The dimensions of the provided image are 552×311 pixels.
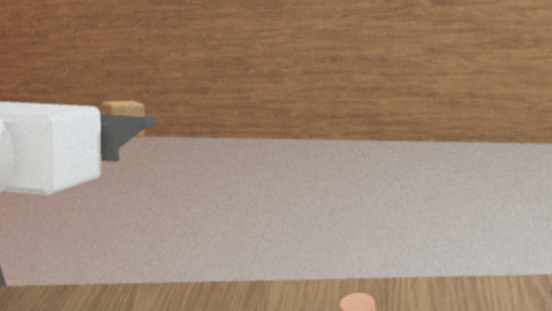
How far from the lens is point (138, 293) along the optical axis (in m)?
0.951

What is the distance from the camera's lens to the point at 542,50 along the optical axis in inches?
103.60

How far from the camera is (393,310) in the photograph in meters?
0.857

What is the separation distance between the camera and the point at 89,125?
45.6cm

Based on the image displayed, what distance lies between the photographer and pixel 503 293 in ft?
2.821

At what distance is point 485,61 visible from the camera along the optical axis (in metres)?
2.710

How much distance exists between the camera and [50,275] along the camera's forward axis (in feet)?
7.870
